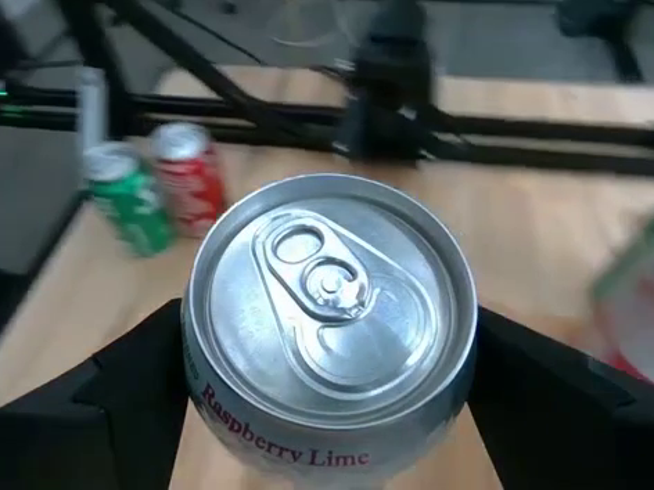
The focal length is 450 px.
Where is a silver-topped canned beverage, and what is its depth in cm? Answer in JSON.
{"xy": [330, 301], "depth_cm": 8.3}
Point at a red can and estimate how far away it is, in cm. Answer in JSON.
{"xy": [189, 176], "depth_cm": 44.1}
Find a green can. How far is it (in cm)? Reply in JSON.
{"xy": [126, 197], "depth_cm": 43.4}
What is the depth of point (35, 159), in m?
1.946
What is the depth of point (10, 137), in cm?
205.7
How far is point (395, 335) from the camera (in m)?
0.081
